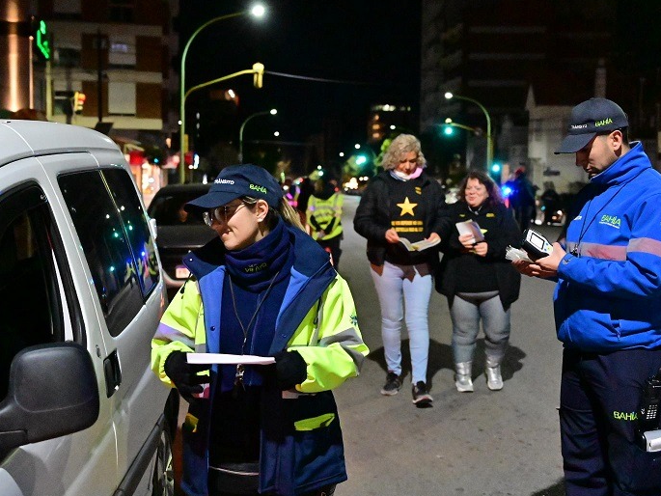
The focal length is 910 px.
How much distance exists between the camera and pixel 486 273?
746 centimetres

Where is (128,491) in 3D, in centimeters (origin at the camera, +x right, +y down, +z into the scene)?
(-75, 90, 339)

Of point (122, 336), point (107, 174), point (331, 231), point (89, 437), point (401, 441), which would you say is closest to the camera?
point (89, 437)

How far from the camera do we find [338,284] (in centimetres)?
322

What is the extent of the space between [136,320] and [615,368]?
203 cm

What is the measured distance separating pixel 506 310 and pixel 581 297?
12.2ft

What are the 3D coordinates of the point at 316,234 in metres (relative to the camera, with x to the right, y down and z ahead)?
(-0.22, -0.21, 13.64)

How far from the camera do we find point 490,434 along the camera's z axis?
647cm

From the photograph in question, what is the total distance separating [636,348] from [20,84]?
18.6 m

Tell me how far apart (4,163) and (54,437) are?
2.66ft

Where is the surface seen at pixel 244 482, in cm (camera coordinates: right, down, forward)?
(-29, 80, 314)

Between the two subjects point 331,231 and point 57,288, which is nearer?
point 57,288

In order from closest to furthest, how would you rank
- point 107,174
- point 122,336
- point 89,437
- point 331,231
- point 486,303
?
point 89,437, point 122,336, point 107,174, point 486,303, point 331,231

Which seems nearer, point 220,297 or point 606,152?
point 220,297

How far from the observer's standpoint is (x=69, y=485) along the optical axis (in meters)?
2.63

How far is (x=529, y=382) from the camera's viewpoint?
317 inches

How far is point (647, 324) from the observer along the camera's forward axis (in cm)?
378

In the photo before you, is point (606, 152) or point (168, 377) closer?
point (168, 377)

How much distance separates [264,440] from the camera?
3049mm

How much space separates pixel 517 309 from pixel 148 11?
163ft

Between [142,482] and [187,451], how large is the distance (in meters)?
0.63

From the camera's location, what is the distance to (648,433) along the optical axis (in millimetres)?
3772

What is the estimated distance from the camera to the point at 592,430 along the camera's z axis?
3995mm
